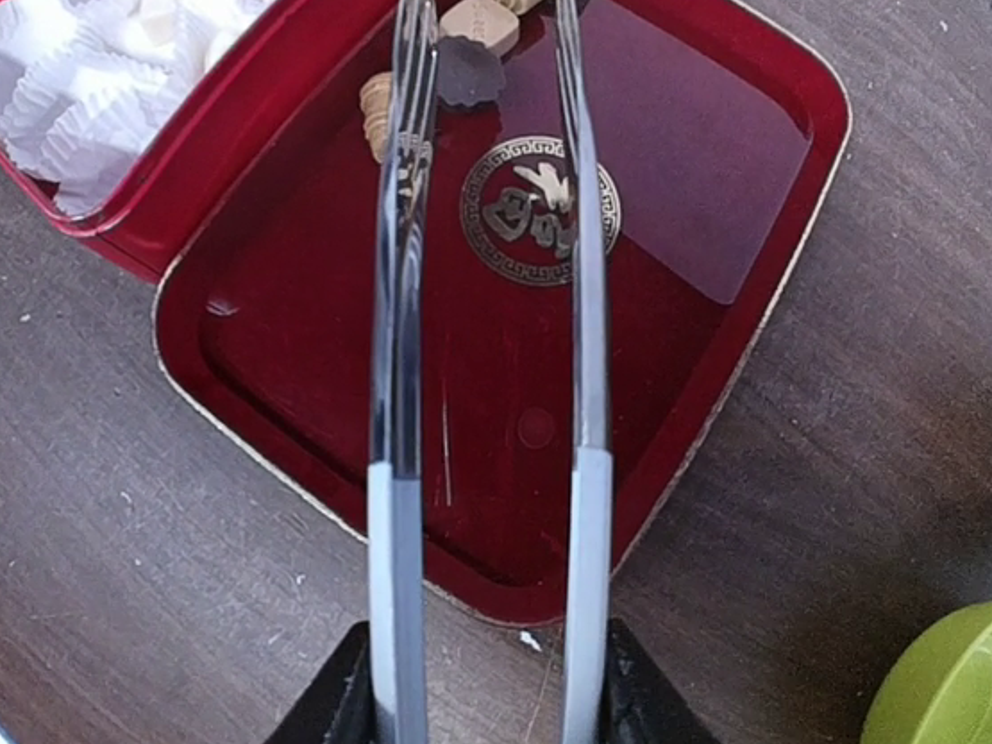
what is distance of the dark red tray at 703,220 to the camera ~8.0 inches
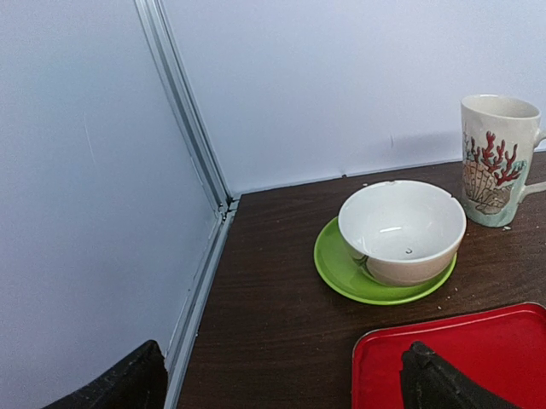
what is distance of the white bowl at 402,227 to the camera ~11.3 inches
